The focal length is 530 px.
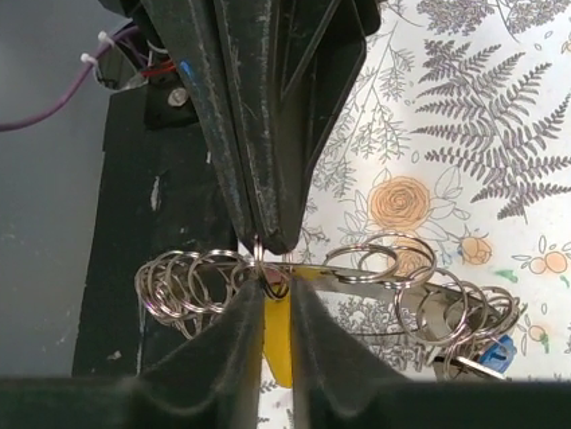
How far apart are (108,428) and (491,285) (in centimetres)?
30.1

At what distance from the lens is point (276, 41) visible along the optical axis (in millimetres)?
127

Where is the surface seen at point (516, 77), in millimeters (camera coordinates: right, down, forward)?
(157, -93, 359)

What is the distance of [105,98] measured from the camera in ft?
1.612

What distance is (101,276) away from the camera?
398 mm

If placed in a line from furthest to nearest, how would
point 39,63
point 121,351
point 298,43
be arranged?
point 39,63 → point 121,351 → point 298,43

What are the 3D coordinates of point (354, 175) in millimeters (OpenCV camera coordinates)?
(47, -27, 367)

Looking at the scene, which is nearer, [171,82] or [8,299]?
[8,299]

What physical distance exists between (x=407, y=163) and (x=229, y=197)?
242mm

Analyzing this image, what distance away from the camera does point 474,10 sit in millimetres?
396

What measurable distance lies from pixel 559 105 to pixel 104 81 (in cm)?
39.0

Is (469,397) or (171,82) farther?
(171,82)

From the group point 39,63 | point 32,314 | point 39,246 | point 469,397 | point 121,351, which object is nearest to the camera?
point 469,397

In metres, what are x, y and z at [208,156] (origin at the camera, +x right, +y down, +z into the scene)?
(-0.061, -0.046, 0.420)

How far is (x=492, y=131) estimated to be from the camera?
34.7cm

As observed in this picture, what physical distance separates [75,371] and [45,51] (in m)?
0.361

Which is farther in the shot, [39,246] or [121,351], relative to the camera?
[39,246]

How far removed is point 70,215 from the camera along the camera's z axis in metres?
0.440

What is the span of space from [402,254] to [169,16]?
9.26 inches

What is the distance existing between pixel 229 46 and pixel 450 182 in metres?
0.244

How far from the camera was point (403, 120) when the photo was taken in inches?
14.69

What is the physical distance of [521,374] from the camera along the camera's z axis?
0.278 metres

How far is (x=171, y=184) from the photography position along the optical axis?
16.48 inches
